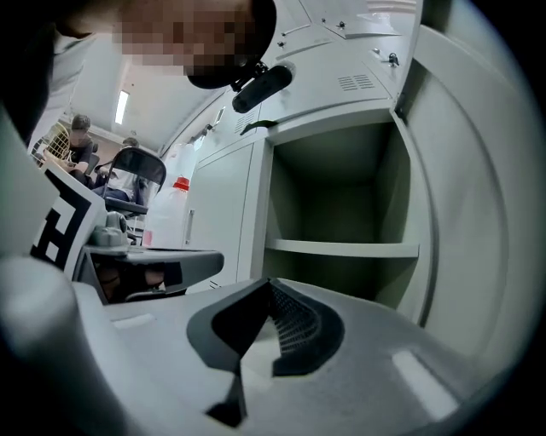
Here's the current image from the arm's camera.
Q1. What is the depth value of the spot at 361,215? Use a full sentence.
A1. As far as I can tell, the spot at 361,215 is 44.9 centimeters from the camera.

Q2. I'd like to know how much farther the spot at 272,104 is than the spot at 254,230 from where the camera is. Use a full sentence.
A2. From the viewpoint, the spot at 272,104 is farther than the spot at 254,230 by approximately 3.6 centimeters.

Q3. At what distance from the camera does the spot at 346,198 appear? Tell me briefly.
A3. The spot at 346,198 sits 49.0 centimeters from the camera.

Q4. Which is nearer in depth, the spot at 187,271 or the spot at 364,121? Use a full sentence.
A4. The spot at 187,271 and the spot at 364,121 differ in depth, and the closer of them is the spot at 187,271.

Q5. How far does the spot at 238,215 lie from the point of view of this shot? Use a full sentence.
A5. Relative to the camera, the spot at 238,215 sits at a depth of 24.6 centimeters.

